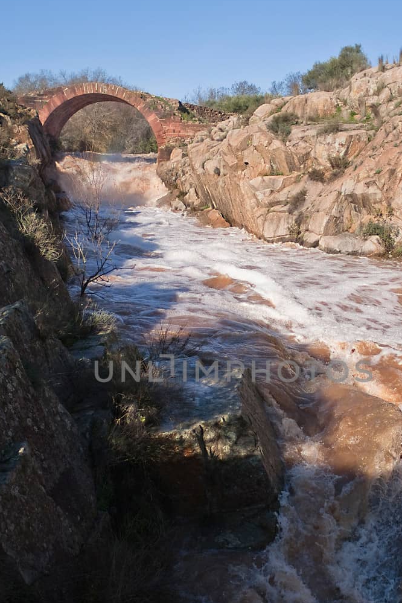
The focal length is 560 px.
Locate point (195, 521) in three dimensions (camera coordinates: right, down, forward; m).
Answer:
(-0.06, 2.00, 4.92)

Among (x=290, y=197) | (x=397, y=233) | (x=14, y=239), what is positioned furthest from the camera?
(x=290, y=197)

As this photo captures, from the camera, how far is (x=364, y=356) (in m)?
8.22

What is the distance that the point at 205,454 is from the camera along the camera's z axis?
498cm

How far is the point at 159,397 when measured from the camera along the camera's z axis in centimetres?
562

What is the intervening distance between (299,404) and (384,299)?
18.4 feet

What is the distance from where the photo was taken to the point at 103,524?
425cm

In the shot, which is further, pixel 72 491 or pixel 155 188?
pixel 155 188

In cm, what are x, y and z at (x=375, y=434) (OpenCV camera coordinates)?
(183, 139, 566)

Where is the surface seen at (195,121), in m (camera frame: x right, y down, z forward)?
(-0.20, -8.64, 28.46)

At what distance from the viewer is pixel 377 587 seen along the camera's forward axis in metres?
4.21

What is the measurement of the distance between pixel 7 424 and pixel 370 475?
3.38 metres

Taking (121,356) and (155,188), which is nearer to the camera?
(121,356)

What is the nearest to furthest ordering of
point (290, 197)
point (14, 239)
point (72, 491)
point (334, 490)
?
point (72, 491) < point (334, 490) < point (14, 239) < point (290, 197)

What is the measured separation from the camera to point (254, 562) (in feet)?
14.8

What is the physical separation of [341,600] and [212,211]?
18.8m

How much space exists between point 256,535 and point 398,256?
1208 cm

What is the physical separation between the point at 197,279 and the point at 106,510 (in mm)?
8784

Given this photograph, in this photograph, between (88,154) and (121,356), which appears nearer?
(121,356)

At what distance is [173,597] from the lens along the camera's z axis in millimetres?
3775

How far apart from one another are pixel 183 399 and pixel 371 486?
6.62 feet

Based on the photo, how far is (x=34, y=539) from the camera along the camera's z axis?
3411 millimetres

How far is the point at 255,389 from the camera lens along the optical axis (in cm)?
643
